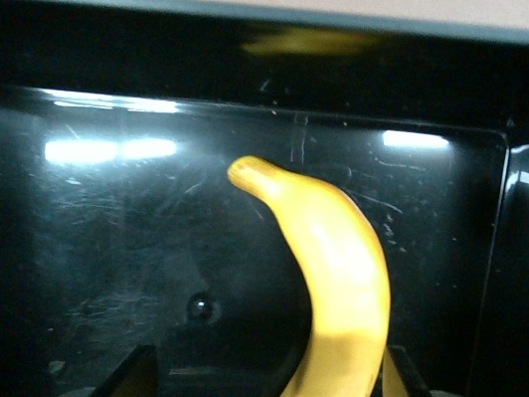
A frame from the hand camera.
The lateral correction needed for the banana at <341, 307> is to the right.
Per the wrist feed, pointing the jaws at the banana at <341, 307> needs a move up.
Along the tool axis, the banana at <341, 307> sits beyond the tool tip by six millimetres.
